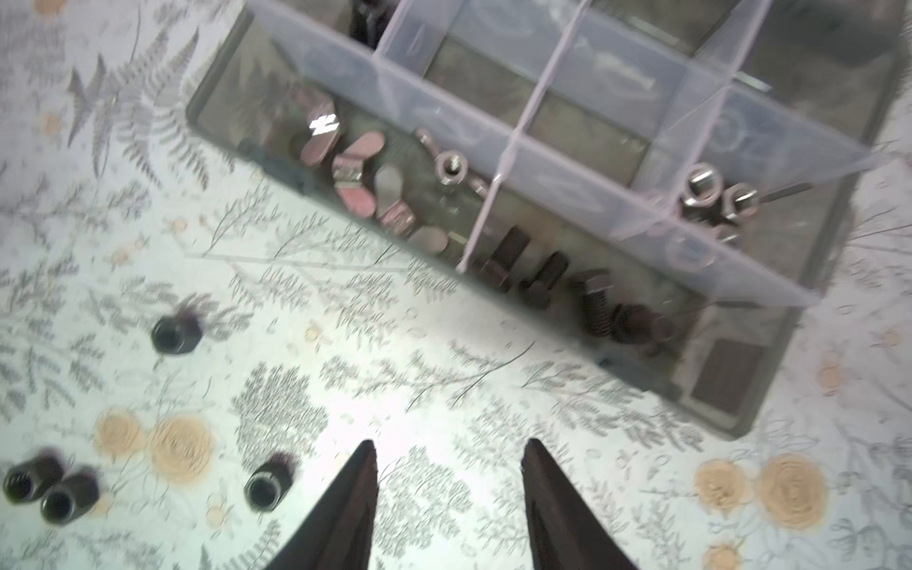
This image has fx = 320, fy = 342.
fingertips → the silver domed nut seen at (739, 196): 218 mm.
Hand cam up/down from the gripper axis for the black nut seen at (71, 497): Down.
the black nut seen at (71, 497) forward distance from tips along the approach axis: 50 mm.
